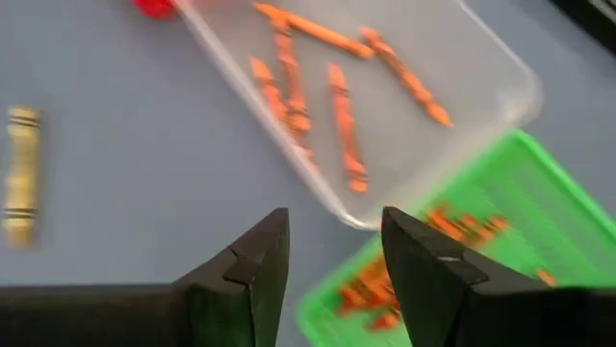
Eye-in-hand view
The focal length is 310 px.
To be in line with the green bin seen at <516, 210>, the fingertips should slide 12.0 centimeters to the right.
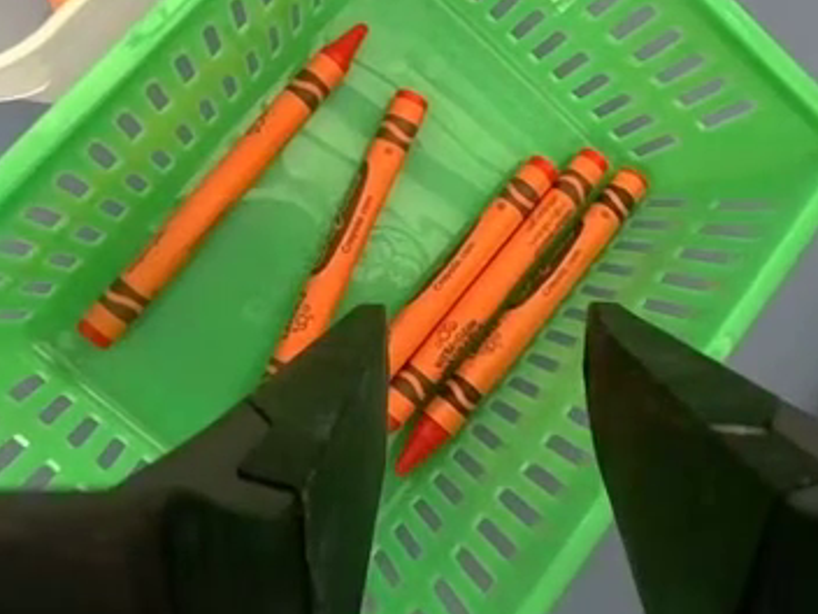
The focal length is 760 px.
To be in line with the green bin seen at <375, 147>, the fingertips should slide 2.2 centimeters to the left.
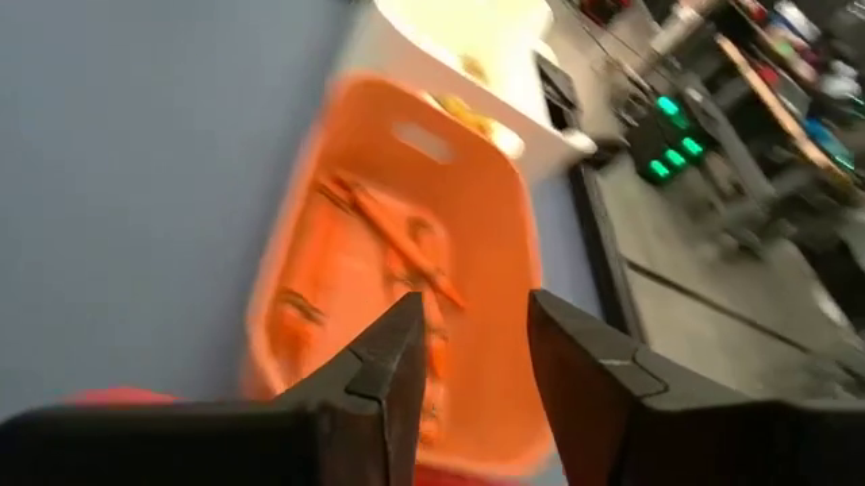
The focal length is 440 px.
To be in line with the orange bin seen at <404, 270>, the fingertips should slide 2.4 centimeters to the left.
